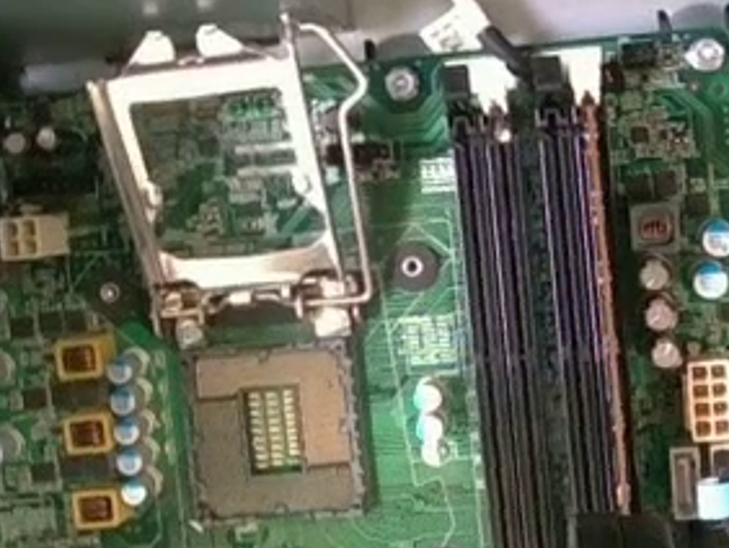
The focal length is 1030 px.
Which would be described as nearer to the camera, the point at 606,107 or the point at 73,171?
the point at 606,107

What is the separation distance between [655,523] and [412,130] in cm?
12.3

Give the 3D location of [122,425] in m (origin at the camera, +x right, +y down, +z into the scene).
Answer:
(-0.056, 0.036, 0.260)

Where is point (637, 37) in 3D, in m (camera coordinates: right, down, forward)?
(0.064, -0.056, 0.233)

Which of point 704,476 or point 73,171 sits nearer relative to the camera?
point 704,476

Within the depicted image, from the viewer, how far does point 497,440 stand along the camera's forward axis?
0.796 feet

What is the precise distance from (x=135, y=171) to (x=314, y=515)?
9.2cm

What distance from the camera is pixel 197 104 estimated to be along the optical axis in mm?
257

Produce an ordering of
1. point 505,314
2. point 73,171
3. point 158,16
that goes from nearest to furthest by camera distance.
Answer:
point 158,16, point 505,314, point 73,171

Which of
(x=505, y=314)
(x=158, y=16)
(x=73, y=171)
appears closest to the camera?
(x=158, y=16)

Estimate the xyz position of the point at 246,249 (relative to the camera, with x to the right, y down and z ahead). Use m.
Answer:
(-0.028, -0.006, 0.258)

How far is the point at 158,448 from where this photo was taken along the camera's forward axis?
267 millimetres

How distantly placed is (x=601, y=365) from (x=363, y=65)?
9.1cm

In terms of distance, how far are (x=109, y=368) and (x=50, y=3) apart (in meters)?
0.092

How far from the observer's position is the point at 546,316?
0.239 meters

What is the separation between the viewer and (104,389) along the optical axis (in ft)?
0.877

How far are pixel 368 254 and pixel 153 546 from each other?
0.301 ft

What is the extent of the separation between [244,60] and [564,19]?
0.078m

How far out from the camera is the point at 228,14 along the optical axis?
21.8 cm

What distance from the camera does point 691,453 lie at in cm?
23.0

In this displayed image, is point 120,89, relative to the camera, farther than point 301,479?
No

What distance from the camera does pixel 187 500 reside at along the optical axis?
0.876ft

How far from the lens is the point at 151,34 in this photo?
0.229m
